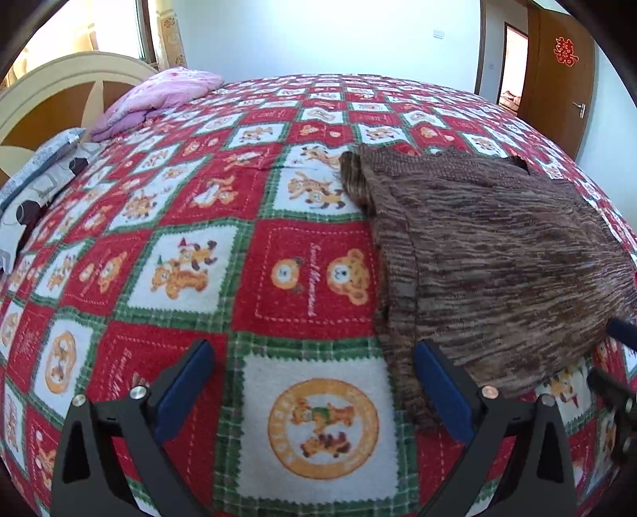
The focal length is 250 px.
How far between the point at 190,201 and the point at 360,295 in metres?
0.178

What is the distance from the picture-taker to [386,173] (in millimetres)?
198

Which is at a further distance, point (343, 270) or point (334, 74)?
point (334, 74)

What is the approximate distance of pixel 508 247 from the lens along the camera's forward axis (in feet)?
0.456

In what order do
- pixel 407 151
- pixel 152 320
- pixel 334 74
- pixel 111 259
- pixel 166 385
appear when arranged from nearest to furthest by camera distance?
pixel 166 385 → pixel 152 320 → pixel 111 259 → pixel 407 151 → pixel 334 74

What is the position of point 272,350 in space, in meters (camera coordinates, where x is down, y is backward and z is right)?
(0.040, -0.116, -0.019)

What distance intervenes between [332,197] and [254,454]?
191 millimetres

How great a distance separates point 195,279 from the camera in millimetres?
143

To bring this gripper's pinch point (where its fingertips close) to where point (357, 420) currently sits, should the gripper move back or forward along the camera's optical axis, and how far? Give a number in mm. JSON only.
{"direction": "back", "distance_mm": 36}

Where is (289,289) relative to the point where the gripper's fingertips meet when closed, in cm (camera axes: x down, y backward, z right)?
(-2.4, -1.0, -1.2)

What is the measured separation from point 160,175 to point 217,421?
12.07 inches

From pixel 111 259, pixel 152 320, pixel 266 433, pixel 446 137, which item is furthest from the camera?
pixel 446 137

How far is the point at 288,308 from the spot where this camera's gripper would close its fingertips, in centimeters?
1.9

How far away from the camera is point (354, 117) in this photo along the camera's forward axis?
35.9 centimetres

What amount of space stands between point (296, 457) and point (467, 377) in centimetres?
7.8

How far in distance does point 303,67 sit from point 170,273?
2.112 m

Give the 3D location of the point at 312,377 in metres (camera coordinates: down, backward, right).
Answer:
(0.051, -0.108, 0.001)

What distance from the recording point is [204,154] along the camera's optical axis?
288 mm

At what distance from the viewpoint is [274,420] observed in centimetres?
9.4

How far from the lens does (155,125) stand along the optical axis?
513mm

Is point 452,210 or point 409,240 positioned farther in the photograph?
point 452,210

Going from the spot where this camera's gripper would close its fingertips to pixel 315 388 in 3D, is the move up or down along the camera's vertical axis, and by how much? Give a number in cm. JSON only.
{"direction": "down", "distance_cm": 2.0}

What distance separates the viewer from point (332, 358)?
0.375 feet

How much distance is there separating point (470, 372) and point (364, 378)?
2.17 inches

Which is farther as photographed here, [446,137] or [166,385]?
[446,137]

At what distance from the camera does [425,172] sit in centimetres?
19.9

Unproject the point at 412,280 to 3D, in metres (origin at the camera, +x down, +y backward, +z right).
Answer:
(0.005, -0.132, 0.058)
